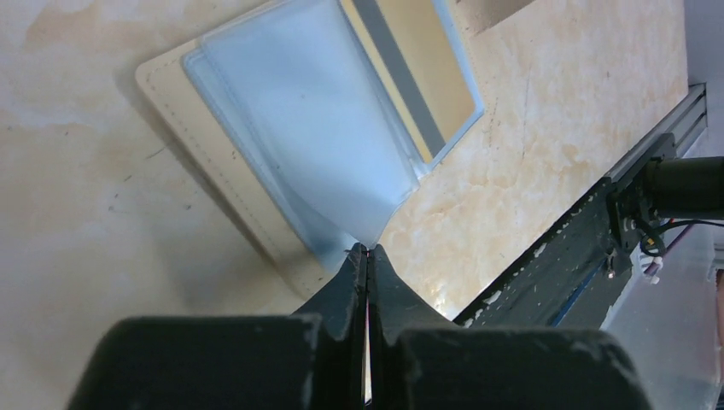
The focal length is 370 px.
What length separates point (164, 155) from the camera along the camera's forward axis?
11.9cm

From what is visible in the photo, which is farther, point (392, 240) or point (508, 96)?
point (508, 96)

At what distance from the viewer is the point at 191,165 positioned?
124 mm

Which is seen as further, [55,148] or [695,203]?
[695,203]

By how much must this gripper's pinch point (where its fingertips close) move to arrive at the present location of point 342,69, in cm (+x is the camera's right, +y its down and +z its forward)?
(-1.1, -7.6, 0.4)

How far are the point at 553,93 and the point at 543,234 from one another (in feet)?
0.35

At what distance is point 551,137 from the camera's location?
27.9 centimetres

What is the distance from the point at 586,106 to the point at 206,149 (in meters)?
0.32

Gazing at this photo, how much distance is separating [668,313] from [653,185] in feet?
0.68

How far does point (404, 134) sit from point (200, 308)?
0.12m

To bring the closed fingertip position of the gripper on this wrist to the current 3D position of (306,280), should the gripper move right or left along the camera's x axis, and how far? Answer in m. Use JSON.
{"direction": "left", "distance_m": 0.025}

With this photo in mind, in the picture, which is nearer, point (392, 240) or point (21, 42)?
point (21, 42)

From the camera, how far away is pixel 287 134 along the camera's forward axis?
14.0 centimetres

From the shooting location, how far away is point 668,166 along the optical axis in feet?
1.22

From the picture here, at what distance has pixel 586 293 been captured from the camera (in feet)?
1.02

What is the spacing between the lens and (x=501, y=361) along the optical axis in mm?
31

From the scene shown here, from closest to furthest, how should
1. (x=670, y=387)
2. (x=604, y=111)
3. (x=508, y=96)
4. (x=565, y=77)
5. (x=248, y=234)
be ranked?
(x=248, y=234), (x=508, y=96), (x=565, y=77), (x=604, y=111), (x=670, y=387)

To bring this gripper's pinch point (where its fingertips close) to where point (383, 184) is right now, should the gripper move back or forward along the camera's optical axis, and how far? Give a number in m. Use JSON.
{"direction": "forward", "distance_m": 0.022}

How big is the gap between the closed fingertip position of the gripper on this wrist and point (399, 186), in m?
0.04

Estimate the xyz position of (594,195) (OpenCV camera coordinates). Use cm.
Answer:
(20.3, -0.9, 32.8)

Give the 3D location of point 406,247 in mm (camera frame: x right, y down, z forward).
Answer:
(20, 22, 189)

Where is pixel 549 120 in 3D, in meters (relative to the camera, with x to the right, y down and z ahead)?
(0.136, -0.064, 0.276)

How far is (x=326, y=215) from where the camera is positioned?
153 millimetres

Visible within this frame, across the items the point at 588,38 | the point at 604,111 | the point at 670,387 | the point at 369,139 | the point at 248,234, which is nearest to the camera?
the point at 248,234

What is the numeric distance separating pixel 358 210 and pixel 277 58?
2.73 inches

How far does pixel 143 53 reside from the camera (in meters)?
0.12

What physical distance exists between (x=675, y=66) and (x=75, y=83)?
628 mm
